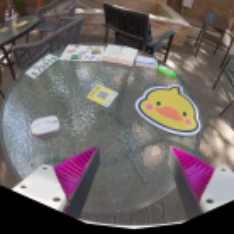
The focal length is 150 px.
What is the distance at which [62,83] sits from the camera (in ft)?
1.805

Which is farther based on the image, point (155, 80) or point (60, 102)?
point (155, 80)

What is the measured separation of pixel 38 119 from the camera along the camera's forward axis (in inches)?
16.66

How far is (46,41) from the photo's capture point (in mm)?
767

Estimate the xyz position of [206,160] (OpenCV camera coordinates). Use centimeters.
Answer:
(78.6, 42.8, 113.7)

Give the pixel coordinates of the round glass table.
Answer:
(114, 134)

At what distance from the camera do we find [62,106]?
1.604 ft

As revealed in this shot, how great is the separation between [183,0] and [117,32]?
3621 mm

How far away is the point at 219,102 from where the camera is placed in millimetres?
1565

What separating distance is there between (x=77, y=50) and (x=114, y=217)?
1.088 metres

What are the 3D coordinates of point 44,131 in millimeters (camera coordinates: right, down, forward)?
(-216, 49, 405)

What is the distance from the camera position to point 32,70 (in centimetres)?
58.2

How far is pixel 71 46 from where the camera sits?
715mm

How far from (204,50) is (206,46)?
0.271 meters

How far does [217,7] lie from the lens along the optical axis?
2.904m

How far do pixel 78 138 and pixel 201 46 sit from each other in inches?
125.04

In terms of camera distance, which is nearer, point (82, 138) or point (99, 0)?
point (82, 138)

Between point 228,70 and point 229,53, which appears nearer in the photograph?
point 228,70

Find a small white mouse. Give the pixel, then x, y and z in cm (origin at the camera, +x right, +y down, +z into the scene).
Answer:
(46, 124), at (-21.4, 2.9, 41.4)

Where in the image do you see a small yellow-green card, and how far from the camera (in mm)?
[100,95], 529 mm
